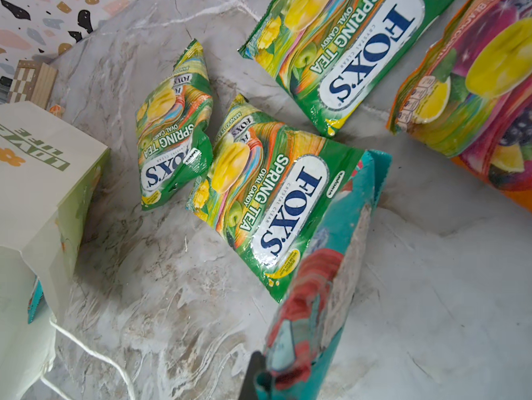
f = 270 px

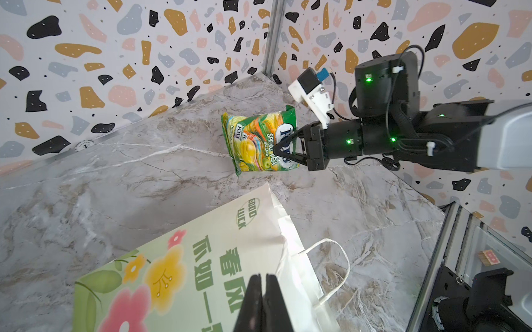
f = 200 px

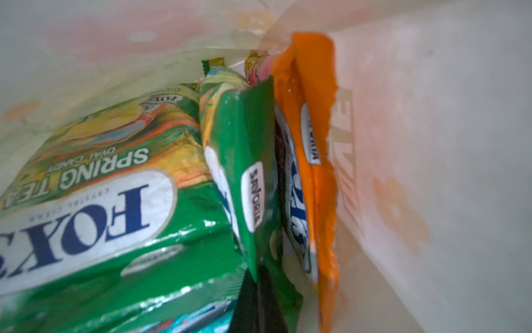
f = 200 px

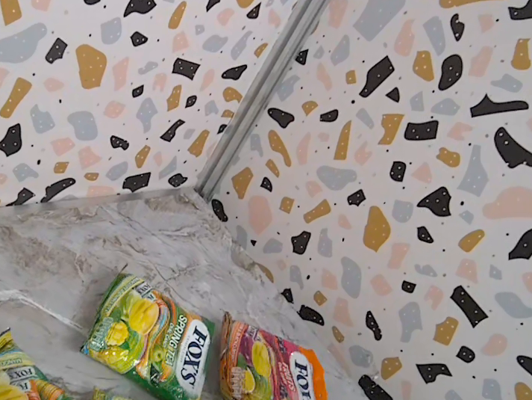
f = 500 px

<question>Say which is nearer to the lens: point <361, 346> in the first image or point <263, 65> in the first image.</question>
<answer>point <361, 346> in the first image</answer>
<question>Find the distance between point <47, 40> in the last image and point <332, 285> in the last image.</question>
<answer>0.55 m</answer>
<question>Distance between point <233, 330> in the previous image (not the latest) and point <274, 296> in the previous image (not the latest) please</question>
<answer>0.02 m</answer>
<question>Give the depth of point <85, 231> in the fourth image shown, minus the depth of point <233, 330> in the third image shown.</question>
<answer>0.59 m</answer>
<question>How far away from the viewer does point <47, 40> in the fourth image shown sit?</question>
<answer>0.53 m</answer>
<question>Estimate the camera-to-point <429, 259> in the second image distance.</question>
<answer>0.45 m</answer>
